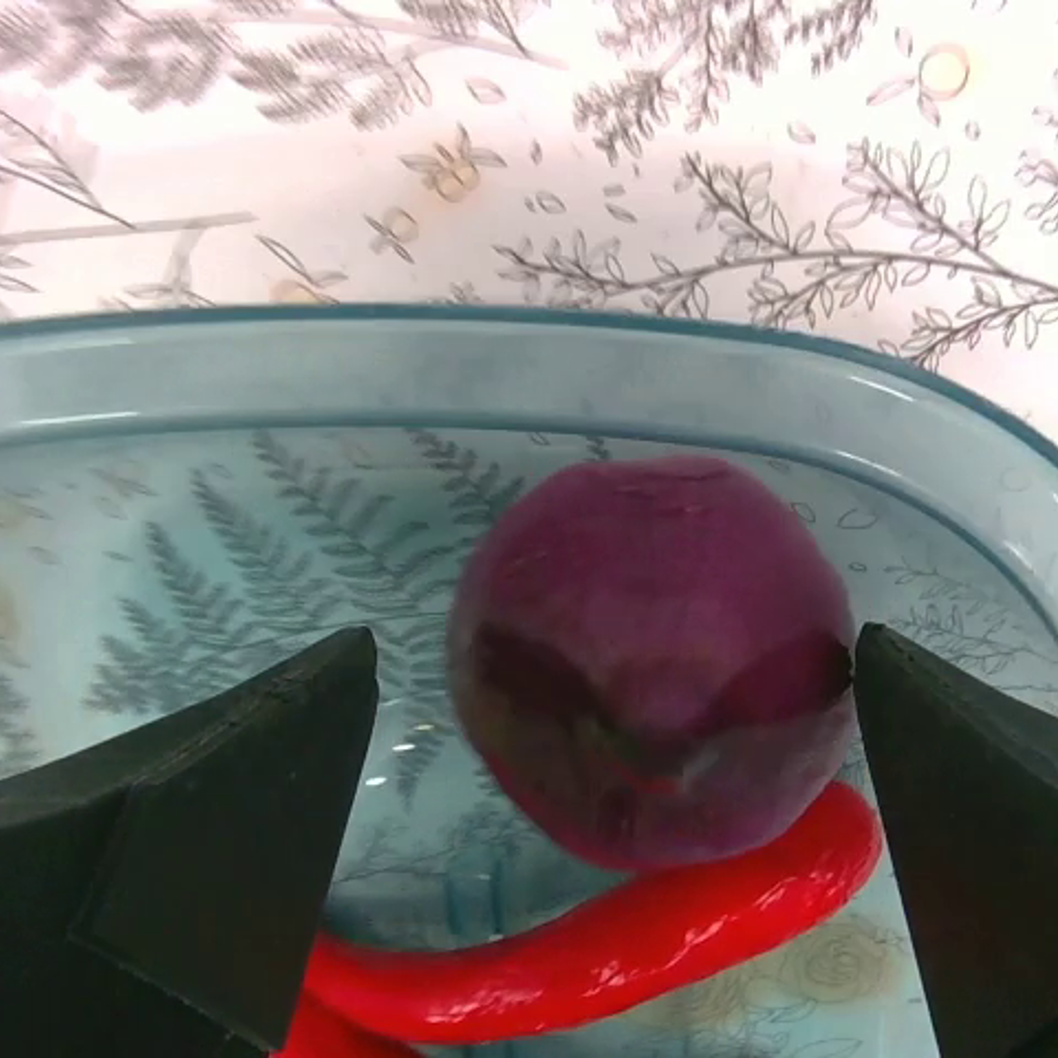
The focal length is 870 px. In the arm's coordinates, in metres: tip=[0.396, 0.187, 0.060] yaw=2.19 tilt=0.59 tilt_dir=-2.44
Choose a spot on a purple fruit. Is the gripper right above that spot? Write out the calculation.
Purple fruit: at (653, 633)
Going straight down, the gripper lands at: (614, 649)
Error right in the picture ≈ 0.007 m
Error up in the picture ≈ 0.006 m
Picture right, in the arm's axes = (cos(yaw), sin(yaw)) = (cos(2.19), sin(2.19)) = (-0.580, 0.814)
Picture up, in the arm's axes = (-sin(yaw), cos(yaw)) = (-0.814, -0.580)
Move = error right * picture right + error up * picture up = 0.007 * (-0.580, 0.814) + 0.006 * (-0.814, -0.580) = (-0.009, 0.002) m
Target = tip + move = (0.396, 0.187) + (-0.009, 0.002) = (0.387, 0.189) m
Length of the move = sqrt((-0.009)^2 + 0.002^2) = 0.009 m
Lined up (within 0.02 m)? 0.009 < 0.02, so yes
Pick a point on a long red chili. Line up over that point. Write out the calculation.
Long red chili: at (673, 926)
Going straight down, the gripper lands at: (614, 649)
Error right in the picture ≈ 0.011 m
Error up in the picture ≈ -0.068 m
Picture right, in the arm's axes = (cos(yaw), sin(yaw)) = (cos(2.19), sin(2.19)) = (-0.580, 0.814)
Picture up, in the arm's axes = (-sin(yaw), cos(yaw)) = (-0.814, -0.580)
Move = error right * picture right + error up * picture up = 0.011 * (-0.580, 0.814) + (-0.068) * (-0.814, -0.580) = (0.049, 0.048) m
Target = tip + move = (0.396, 0.187) + (0.049, 0.048) = (0.445, 0.235) m
Length of the move = sqrt(0.049^2 + 0.048^2) = 0.069 m
Lined up before moving (within 0.02 m)? 0.069 >= 0.02, so no
